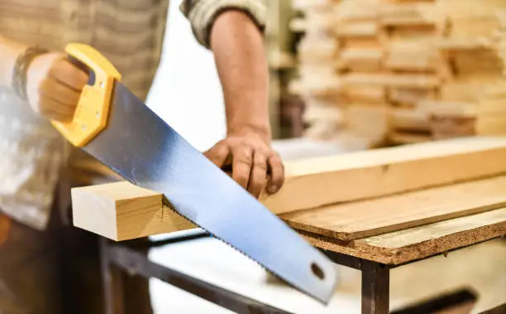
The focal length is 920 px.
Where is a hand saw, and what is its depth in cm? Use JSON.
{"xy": [185, 177], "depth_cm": 125.6}
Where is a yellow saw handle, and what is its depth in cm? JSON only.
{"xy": [90, 97], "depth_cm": 127.1}
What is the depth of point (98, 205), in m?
1.30
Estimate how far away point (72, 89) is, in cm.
130.1
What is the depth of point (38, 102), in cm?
135.0
